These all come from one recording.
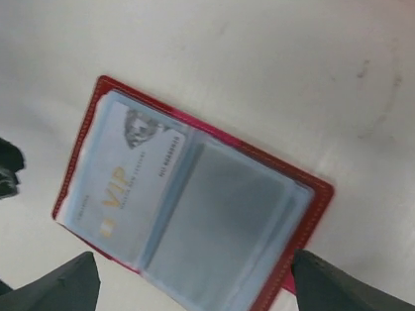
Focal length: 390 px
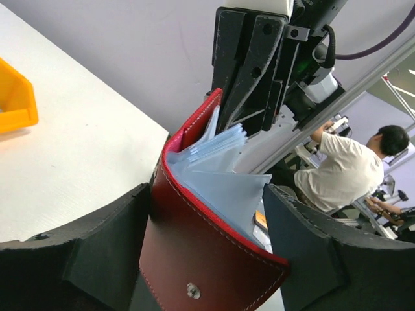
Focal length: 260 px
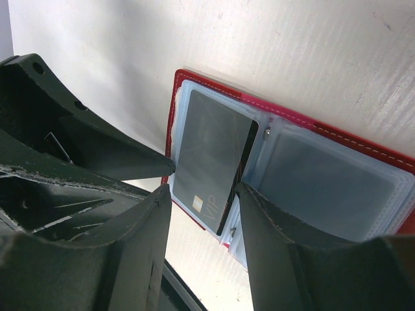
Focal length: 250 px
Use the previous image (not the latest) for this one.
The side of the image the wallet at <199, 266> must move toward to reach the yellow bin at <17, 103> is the left.
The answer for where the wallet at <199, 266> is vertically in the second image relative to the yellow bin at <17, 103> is down.
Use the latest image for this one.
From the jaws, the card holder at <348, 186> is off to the right as seen in the photo.
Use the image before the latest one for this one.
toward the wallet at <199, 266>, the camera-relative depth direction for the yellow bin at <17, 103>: closer
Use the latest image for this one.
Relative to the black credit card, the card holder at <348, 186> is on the right in the image.
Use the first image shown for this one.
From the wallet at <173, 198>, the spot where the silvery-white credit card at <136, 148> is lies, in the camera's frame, 0.024 m left, 0.031 m up and 0.008 m forward.
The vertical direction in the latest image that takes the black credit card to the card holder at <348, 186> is down.
